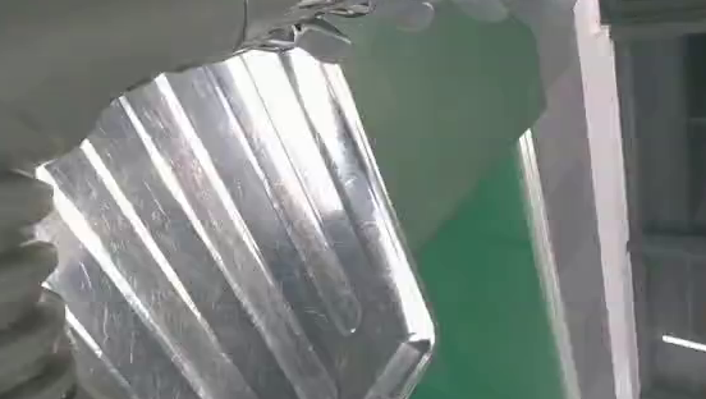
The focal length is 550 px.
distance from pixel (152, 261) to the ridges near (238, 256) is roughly 45 mm
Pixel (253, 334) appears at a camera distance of 284 mm.
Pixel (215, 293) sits 265 mm from the camera.
